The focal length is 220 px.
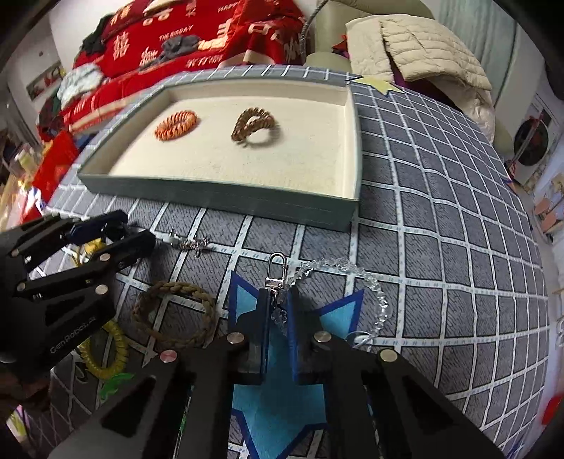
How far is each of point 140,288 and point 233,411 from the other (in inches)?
4.19

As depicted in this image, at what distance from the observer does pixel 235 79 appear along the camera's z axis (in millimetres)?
241

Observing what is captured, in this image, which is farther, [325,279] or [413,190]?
[413,190]

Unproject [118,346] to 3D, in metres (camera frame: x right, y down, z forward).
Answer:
(-0.112, 0.074, 0.110)

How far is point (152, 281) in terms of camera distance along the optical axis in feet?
0.454

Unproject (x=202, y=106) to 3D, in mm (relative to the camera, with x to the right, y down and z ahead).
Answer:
(-105, -194, 255)

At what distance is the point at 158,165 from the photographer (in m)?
0.195

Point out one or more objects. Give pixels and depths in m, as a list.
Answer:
- blue felt star (279, 420): 0.095 m

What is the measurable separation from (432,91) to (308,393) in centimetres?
76.0

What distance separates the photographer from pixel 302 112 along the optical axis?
23.1cm

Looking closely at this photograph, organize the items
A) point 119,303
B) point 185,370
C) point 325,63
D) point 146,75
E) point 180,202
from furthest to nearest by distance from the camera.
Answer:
1. point 146,75
2. point 325,63
3. point 180,202
4. point 119,303
5. point 185,370

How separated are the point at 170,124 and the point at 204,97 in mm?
89

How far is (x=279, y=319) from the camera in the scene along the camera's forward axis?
0.410ft

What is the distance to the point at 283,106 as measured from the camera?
23.9 centimetres

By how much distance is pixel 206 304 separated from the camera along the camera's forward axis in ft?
0.409

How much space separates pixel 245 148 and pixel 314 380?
0.198m

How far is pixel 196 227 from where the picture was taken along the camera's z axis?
0.159m

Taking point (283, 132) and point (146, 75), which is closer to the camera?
point (283, 132)
